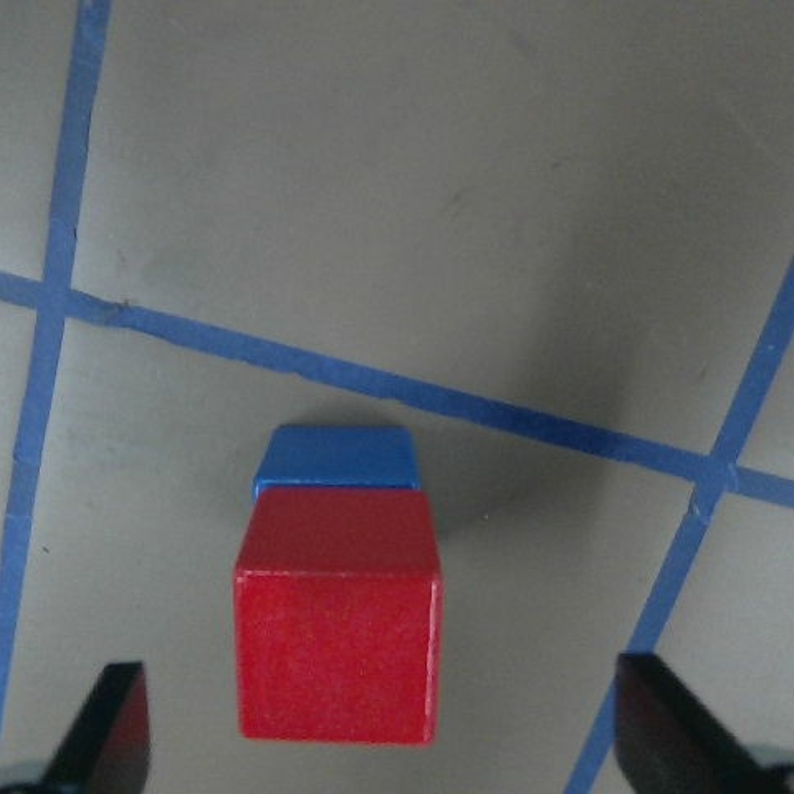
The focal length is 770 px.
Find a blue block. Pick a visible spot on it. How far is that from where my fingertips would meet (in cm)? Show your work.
Where the fingertips would meet: at (375, 674), depth: about 16.0 cm
Blue block: at (306, 455), depth: about 24.4 cm
Forward = object depth - fingertip depth = 24.4 - 16.0 = 8.4 cm
Right of the fingertips: about -1.6 cm
Down from the fingertips: about -3.9 cm
Distance = sqrt(forward^2 + right^2 + down^2) = sqrt(8.4^2 + (-1.6)^2 + (-3.9)^2) = 9.4 cm
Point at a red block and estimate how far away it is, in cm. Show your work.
Position in the image: (336, 569)
Edge pixels: (338, 488), (338, 740)
Size in the image = 740 - 488 = 252 px
Real size: about 6.5 cm
Depth = focal length * real size / size in the image = 770 * 6.5 / 252 = 19.9 cm
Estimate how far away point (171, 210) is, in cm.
25.2
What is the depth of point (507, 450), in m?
0.268
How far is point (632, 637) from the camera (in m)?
0.285
